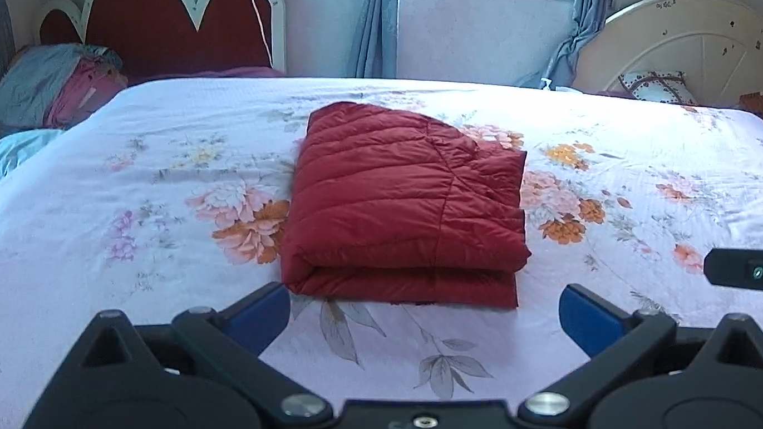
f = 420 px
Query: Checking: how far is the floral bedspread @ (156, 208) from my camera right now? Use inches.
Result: About 16.4 inches
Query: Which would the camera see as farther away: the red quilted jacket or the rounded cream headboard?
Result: The rounded cream headboard
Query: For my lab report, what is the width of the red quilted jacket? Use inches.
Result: About 8.9 inches
